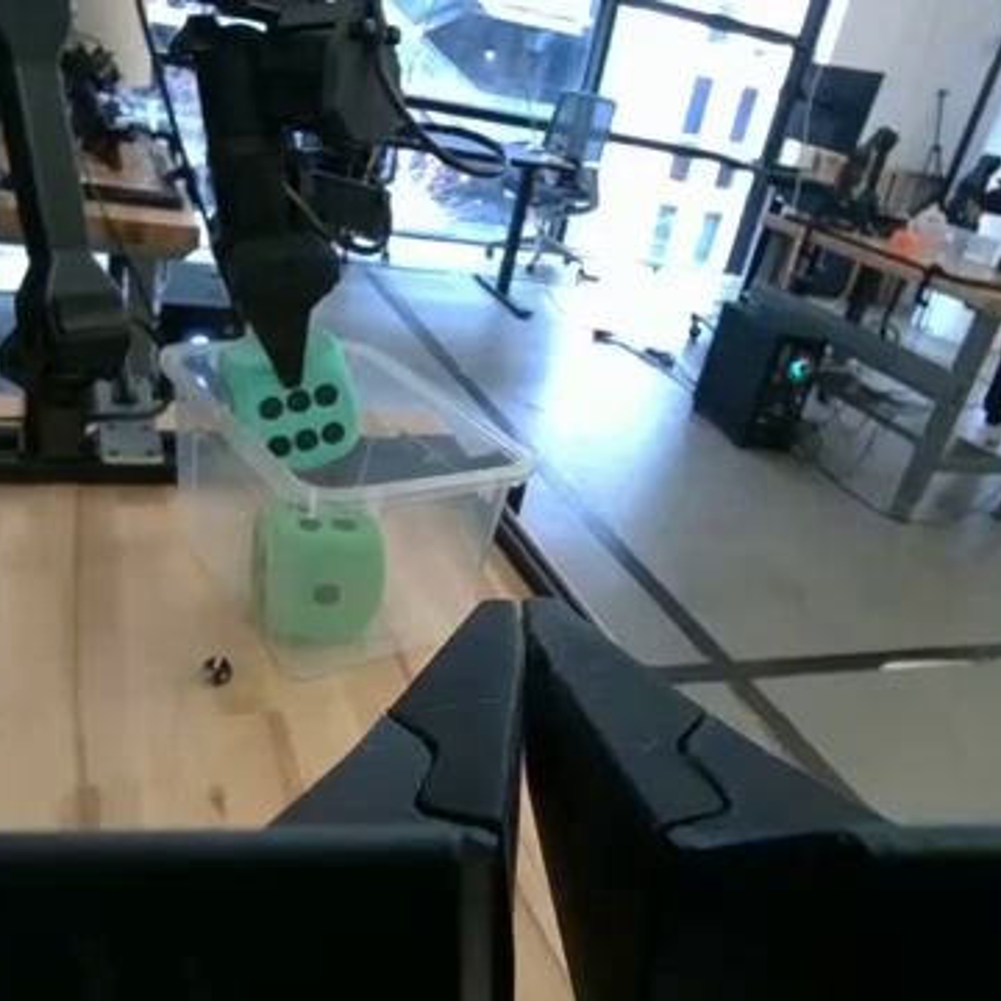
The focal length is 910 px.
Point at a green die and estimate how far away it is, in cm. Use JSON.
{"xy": [298, 418], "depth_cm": 61.8}
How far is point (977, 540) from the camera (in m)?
3.167
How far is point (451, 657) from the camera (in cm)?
8.7
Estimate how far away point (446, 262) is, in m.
4.956
